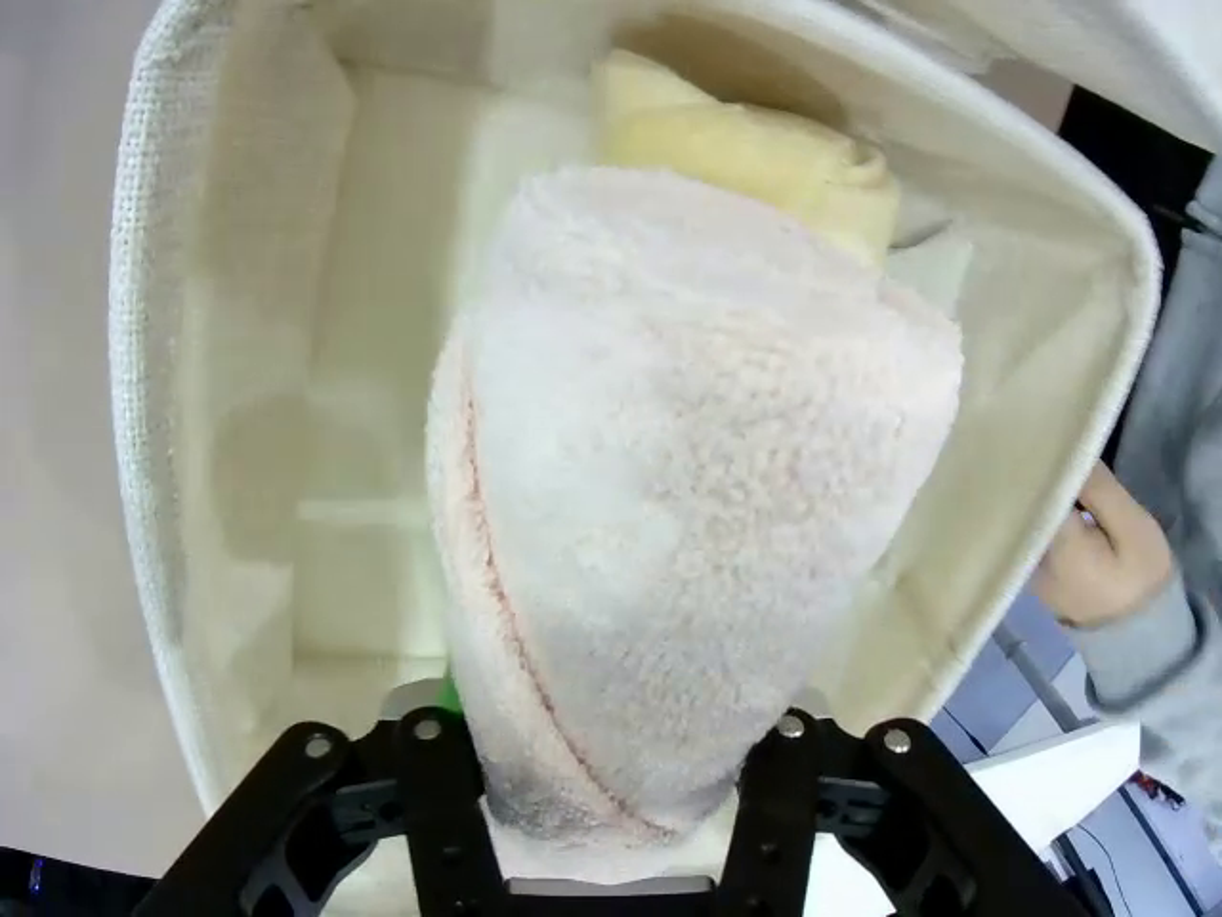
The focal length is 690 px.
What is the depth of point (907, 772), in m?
0.10
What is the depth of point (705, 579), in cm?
8.9
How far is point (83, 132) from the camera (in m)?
0.15
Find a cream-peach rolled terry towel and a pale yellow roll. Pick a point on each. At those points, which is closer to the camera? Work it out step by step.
Cream-peach rolled terry towel: at (686, 480), depth ~ 8.3 cm
Pale yellow roll: at (747, 153), depth ~ 14.0 cm
Compare the depths: 8.3 < 14.0
Closer to the camera: cream-peach rolled terry towel
